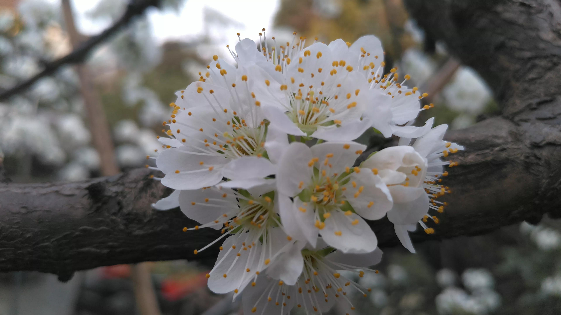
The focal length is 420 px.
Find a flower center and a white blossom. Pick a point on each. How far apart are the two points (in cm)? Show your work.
Flower center: pixel (255, 213), depth ≈ 6.0 cm
White blossom: pixel (310, 282), depth ≈ 6.3 cm
Difference across the image ≈ 1.4 cm
Depth difference = 6.3 - 6.0 = 0.3 cm
Total distance = sqrt(difference across the image^2 + depth difference^2) = sqrt(1.4^2 + 0.3^2) = 1.4 cm
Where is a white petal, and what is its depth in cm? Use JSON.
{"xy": [189, 169], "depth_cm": 6.1}
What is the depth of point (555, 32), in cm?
9.2
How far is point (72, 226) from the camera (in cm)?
6.9
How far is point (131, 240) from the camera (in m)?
0.070
